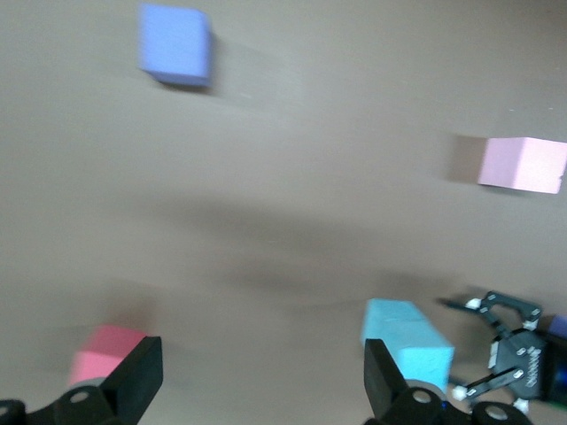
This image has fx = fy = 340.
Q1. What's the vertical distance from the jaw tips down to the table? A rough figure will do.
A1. To bring its tips level with the table, the hand must descend 28 centimeters.

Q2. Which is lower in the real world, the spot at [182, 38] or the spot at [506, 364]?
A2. The one that's lower is the spot at [182, 38].

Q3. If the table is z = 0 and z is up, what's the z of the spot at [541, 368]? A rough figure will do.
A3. Measured up from the table, the spot at [541, 368] is at 12 centimeters.

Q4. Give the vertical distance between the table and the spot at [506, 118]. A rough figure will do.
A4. The spot at [506, 118] is 0 centimeters above the table.

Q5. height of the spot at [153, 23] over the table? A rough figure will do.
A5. Measured up from the table, the spot at [153, 23] is at 6 centimeters.

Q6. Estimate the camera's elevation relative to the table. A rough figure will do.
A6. The lens's height over the table is 43 centimeters.

